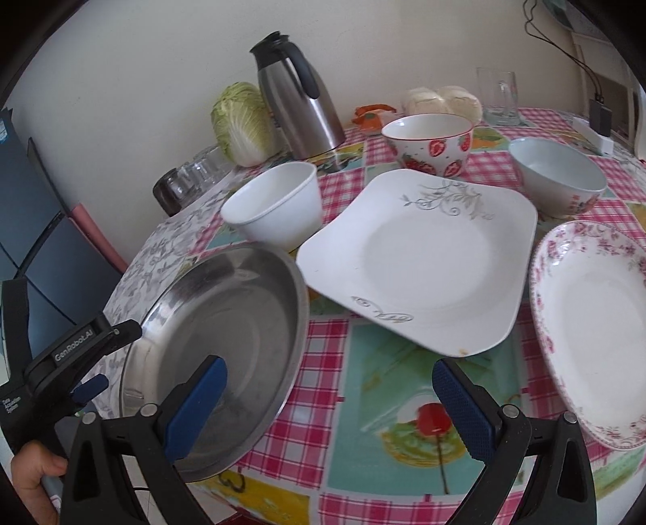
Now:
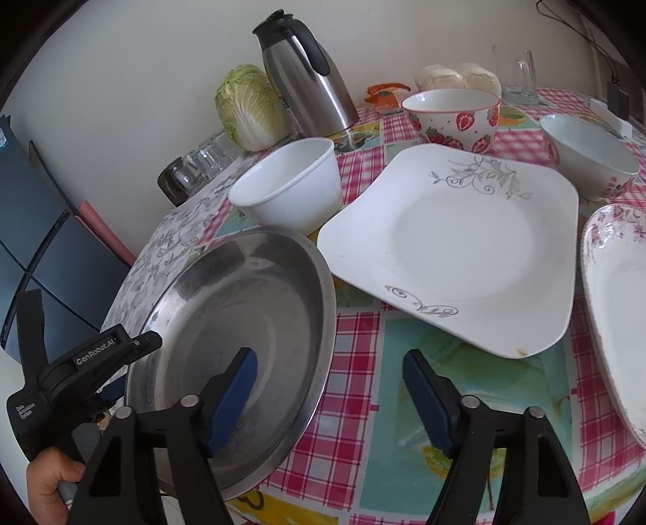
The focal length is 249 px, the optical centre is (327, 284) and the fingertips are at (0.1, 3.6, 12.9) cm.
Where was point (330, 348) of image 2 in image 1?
[300, 350]
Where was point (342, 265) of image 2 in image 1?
[317, 279]
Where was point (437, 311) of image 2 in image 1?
[393, 318]
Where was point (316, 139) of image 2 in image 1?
[301, 162]
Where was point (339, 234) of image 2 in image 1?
[316, 251]
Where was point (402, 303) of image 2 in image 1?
[364, 311]
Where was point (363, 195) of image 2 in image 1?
[340, 216]
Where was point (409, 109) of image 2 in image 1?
[387, 136]
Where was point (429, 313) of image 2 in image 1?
[386, 319]
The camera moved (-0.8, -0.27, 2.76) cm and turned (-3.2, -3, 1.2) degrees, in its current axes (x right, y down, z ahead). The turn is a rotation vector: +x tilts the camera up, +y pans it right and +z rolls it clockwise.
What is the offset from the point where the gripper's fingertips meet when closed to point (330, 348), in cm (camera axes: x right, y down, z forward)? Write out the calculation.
Match in image 1: (300, 350)
Lens distortion: small
Without the rotation = (300, 350) rotated by (3.2, 3, -1.2) degrees = (315, 335)
Parallax in x = 315 - 330 = -15 px
Pixels from centre = 315 - 327 = -12 px
Depth = (focal length * move right - pixels from centre * move ahead) / parallax = (249 * (-0.8) - (-12) * 2.76) / (-15) = (-199.2 - (-33.12)) / (-15) = -166.08 / (-15) = 11.1 cm
Right of the camera = (x - centre x) * depth / focal length = (330 - 327) * 11.1 / 249 = 0.1 cm
Down from the camera = (y - centre y) * depth / focal length = (348 - 284) * 11.1 / 249 = 2.9 cm
Offset = (right, down, depth) - fingertips = (0.1, 2.9, 11.1) - (0.1, 3.6, 12.9) = (0.0, -0.7, -1.8) cm
If I closed now, would that point be between the fingertips? maybe
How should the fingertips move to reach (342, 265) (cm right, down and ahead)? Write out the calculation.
Match in image 1: (317, 279)
Lens distortion: too large to triangulate
Estimated depth: about 15.5 cm
Right of the camera = (x - centre x) * depth / focal length = (342 - 327) * 15.5 / 249 = 0.9 cm
Down from the camera = (y - centre y) * depth / focal length = (265 - 284) * 15.5 / 249 = -1.2 cm
Offset = (right, down, depth) - fingertips = (0.9, -1.2, 15.5) - (0.1, 3.6, 12.9) = (0.8, -4.8, 2.6) cm
If I closed now, would that point be between the fingertips? no
